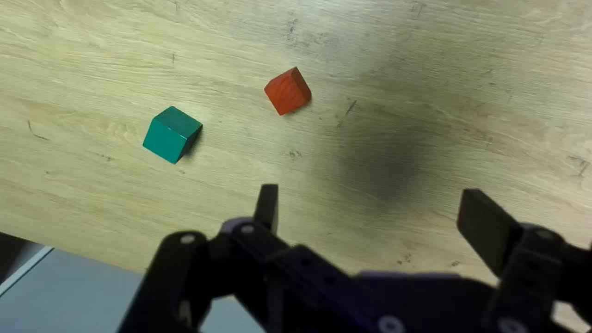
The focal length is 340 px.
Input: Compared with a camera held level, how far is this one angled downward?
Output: 59 degrees
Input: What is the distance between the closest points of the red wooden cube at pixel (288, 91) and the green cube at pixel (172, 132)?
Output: 0.120 m
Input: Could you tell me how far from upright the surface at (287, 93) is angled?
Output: 83 degrees
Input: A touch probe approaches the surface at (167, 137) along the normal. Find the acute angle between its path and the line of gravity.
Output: 2 degrees
